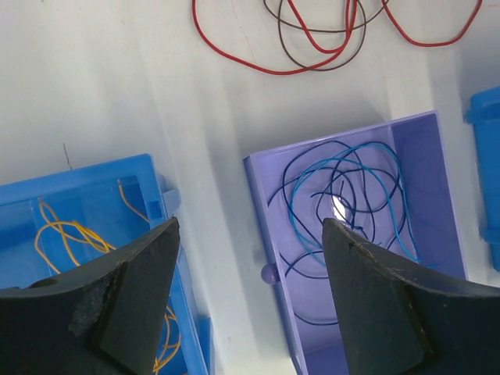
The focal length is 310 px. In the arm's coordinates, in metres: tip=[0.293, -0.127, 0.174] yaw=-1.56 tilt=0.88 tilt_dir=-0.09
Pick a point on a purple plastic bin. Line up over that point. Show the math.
Purple plastic bin: at (316, 348)
Spot straight below the gripper: (231, 206)
Offset right in the image ≈ 0.091 m
Offset up in the image ≈ -0.156 m
Image right, in the arm's axes = (cos(yaw), sin(yaw)) = (cos(-1.56), sin(-1.56)) = (0.011, -1.000)
Image up, in the arm's axes = (-sin(yaw), cos(yaw)) = (1.000, 0.011)
Move = offset right × image right + offset up × image up = 0.091 × (0.011, -1.000) + (-0.156) × (1.000, 0.011) = (-0.155, -0.093) m
New position = tip + move = (0.293, -0.127) + (-0.155, -0.093) = (0.138, -0.220) m
Length of the move = √((-0.155)² + (-0.093)²) = 0.181 m
Lined up before the move (within 0.02 m)? 0.181 ≥ 0.02, so no
